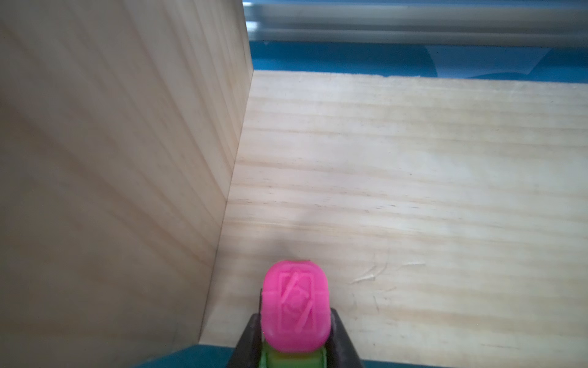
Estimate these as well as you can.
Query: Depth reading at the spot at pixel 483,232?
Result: 12.8cm
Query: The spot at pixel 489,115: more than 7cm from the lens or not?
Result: Yes
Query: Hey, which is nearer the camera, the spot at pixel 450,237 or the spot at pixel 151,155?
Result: The spot at pixel 151,155
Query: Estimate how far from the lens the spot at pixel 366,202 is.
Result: 13.6cm
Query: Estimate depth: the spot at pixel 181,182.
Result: 8.6cm
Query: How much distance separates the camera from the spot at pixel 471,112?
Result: 16.8cm
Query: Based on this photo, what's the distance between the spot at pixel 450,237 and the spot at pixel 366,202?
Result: 5.3cm
